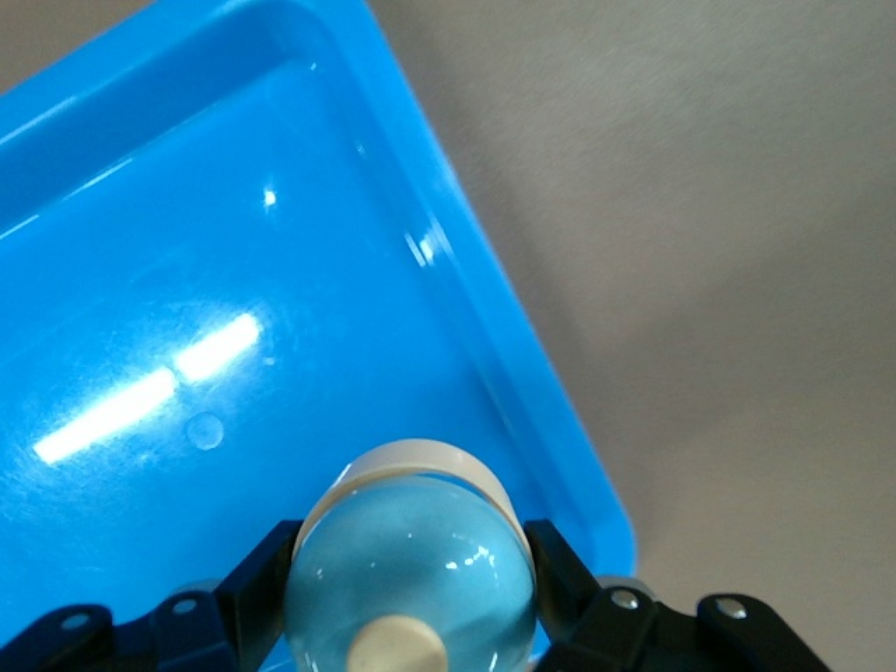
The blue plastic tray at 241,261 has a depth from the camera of 8.4 inches.
